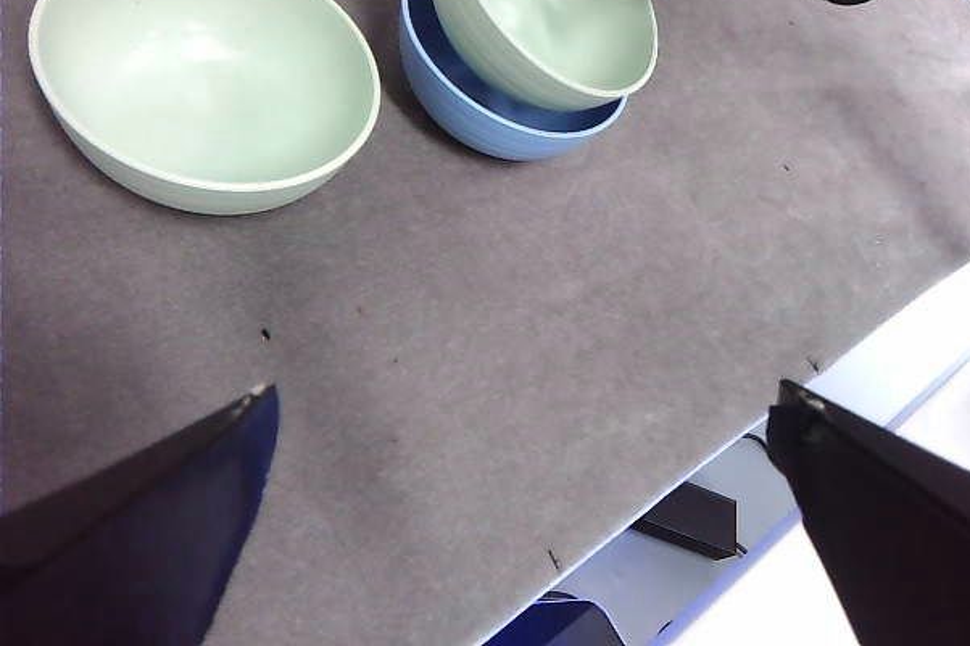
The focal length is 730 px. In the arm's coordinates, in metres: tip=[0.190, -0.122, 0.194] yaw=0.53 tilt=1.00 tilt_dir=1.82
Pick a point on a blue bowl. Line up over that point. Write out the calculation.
Blue bowl: pixel (506, 129)
Going straight down, the gripper lands at: (331, 592)
Offset right in the image ≈ 0.048 m
Offset up in the image ≈ 0.211 m
Image right, in the arm's axes = (cos(yaw), sin(yaw)) = (cos(0.53), sin(0.53)) = (0.863, 0.506)
Image up, in the arm's axes = (-sin(yaw), cos(yaw)) = (-0.506, 0.863)
Move = offset right × image right + offset up × image up = 0.048 × (0.863, 0.506) + 0.211 × (-0.506, 0.863) = (-0.065, 0.206) m
New position = tip + move = (0.190, -0.122) + (-0.065, 0.206) = (0.125, 0.084) m
Length of the move = √((-0.065)² + 0.206²) = 0.216 m
Lined up before the move (within 0.02 m)? 0.216 ≥ 0.02, so no
